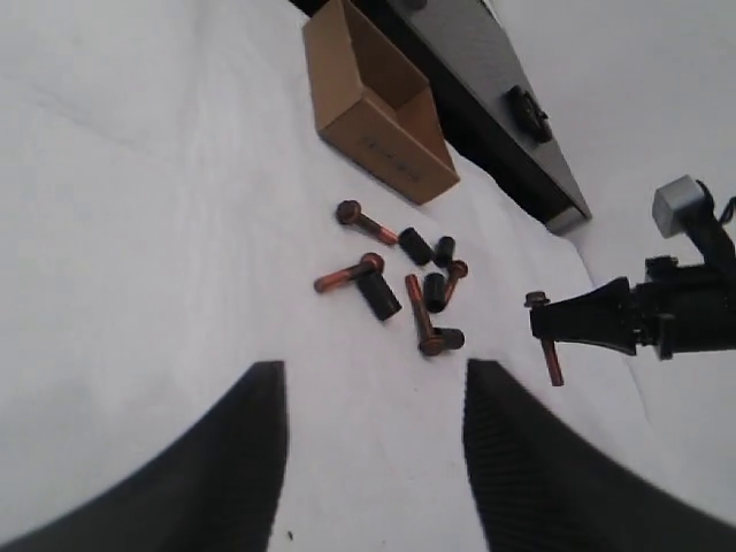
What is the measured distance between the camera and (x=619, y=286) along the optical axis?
0.41m

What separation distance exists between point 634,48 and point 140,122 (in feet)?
3.48

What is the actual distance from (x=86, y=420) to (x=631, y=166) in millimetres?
1013

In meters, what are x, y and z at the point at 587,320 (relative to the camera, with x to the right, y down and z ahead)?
(0.160, 0.050, 0.420)

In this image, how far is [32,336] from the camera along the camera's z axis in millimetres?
221

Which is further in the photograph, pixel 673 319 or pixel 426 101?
pixel 426 101

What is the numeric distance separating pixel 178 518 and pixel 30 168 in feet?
0.79

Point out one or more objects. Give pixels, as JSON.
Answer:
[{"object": "box", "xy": [380, 109]}]

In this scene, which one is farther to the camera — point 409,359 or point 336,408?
point 409,359

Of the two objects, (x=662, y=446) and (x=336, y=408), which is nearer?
(x=336, y=408)

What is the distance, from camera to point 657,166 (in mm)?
989

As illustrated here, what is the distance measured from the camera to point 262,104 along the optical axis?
43.6cm

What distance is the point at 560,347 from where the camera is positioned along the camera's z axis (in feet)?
2.33

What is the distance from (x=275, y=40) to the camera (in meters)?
0.50

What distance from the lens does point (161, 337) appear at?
0.27 m

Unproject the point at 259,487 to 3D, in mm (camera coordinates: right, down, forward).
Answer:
(-18, 39, 95)

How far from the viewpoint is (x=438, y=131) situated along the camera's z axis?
58.6cm

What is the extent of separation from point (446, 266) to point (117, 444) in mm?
375
